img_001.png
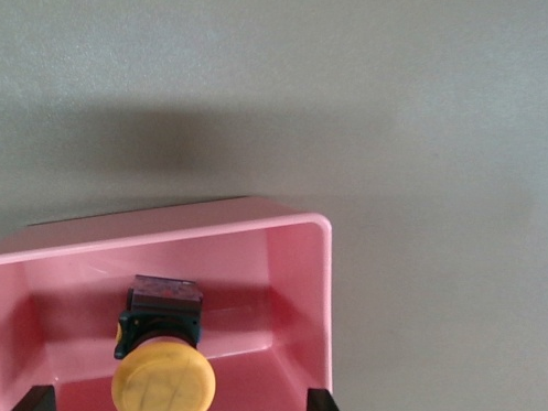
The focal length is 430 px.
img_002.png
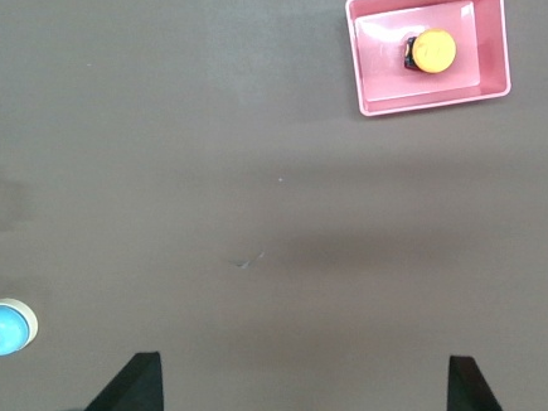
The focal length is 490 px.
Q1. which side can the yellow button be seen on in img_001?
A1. left

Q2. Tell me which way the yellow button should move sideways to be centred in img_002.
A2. left

